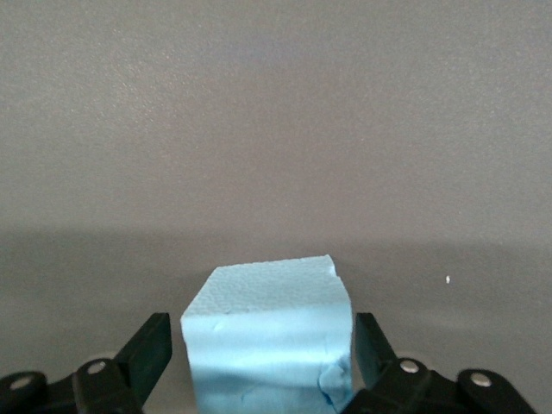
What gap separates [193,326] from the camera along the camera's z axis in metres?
0.11

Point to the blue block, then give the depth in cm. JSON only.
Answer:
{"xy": [268, 341], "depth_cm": 11.4}

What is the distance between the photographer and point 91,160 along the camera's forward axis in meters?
0.16

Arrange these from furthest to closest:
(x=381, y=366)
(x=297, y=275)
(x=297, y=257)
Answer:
1. (x=297, y=257)
2. (x=297, y=275)
3. (x=381, y=366)

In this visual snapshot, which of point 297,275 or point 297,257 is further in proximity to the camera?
point 297,257

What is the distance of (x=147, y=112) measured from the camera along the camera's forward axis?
0.519ft

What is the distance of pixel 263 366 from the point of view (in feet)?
0.38

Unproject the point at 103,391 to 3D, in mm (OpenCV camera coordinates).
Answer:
(-49, 51, 93)

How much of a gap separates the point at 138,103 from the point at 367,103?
10.9 centimetres

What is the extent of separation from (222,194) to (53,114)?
8.9 centimetres

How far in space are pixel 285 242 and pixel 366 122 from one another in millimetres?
70

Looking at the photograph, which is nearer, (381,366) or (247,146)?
(381,366)

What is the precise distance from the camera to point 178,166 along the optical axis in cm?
16.1

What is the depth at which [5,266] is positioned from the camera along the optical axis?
16.7 centimetres

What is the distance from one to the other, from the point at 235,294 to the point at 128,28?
0.432 feet

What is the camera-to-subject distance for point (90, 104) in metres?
0.16

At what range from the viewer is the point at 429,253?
165 millimetres

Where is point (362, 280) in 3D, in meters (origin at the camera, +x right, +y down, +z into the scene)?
(0.042, 0.036, 0.166)
